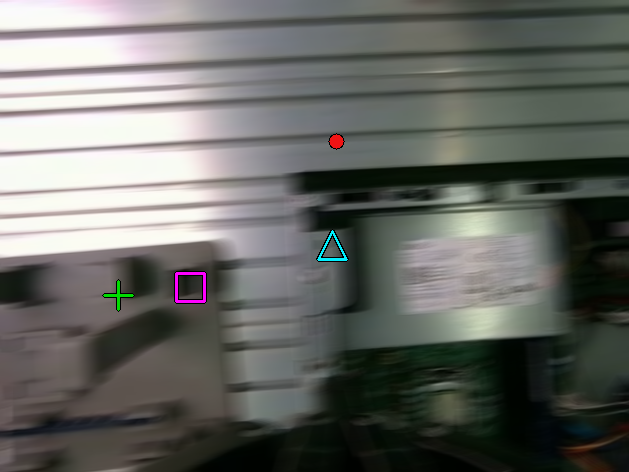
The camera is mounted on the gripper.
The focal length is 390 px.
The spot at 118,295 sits 0.332 meters from the camera.
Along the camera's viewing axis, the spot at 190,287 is 0.361 meters out.
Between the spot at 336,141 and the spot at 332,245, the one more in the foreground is the spot at 332,245.
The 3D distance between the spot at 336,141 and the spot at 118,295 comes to 0.245 meters.
